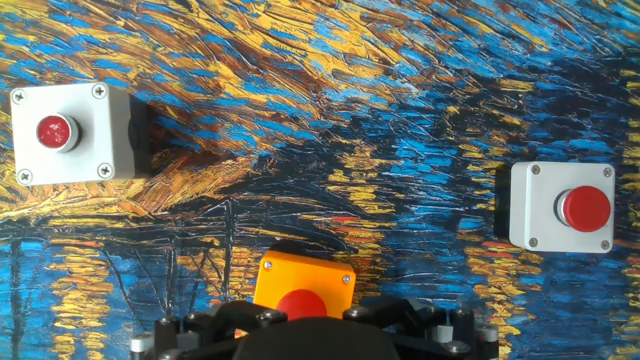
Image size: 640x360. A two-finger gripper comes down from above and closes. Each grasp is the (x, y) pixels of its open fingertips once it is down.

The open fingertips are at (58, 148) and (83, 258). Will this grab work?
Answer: No

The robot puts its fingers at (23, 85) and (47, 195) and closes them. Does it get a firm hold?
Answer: Yes

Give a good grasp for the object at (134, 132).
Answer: [[64, 80], [70, 193]]

